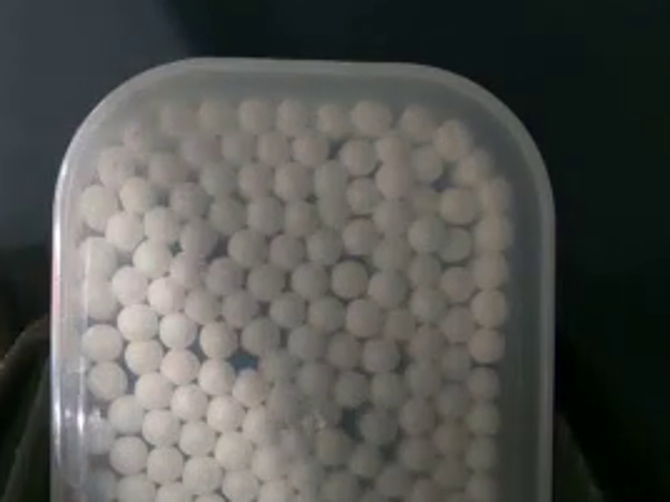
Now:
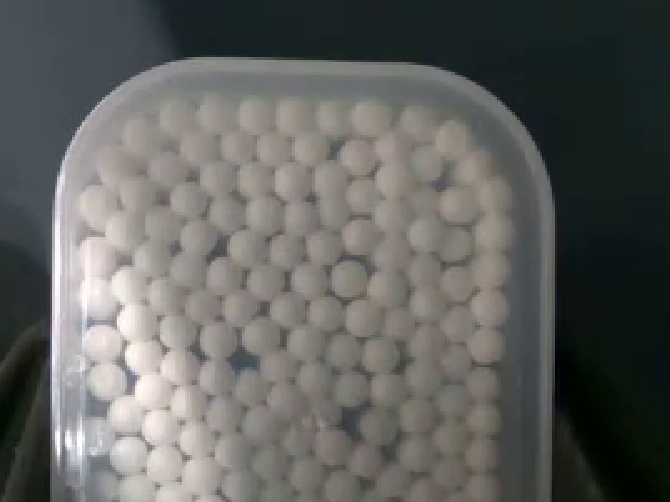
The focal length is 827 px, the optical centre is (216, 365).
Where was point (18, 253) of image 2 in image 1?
hidden
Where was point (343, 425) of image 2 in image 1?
moved
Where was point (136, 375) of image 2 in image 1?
moved
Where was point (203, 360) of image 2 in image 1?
moved
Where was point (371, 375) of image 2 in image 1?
moved
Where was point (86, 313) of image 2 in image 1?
moved
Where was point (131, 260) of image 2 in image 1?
moved
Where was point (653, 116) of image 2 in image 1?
[624, 109]
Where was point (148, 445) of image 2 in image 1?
moved
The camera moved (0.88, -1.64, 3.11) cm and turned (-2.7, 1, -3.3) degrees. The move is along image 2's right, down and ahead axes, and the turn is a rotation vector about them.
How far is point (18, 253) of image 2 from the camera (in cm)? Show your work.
Same point in image 1: hidden, so can't triangulate
Estimated depth ≈ 20.7 cm
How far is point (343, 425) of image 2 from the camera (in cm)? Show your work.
Same point in image 1: it moved, so can't triangulate
Estimated depth ≈ 10.1 cm
